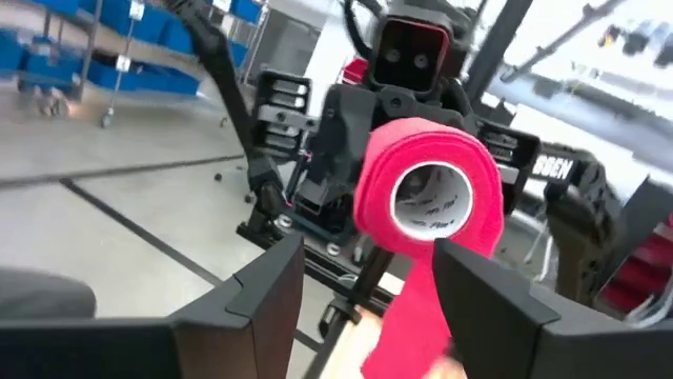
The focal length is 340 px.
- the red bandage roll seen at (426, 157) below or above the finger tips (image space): above
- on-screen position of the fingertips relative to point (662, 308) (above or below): above
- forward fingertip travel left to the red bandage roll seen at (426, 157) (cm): 1.4
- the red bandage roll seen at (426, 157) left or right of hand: right
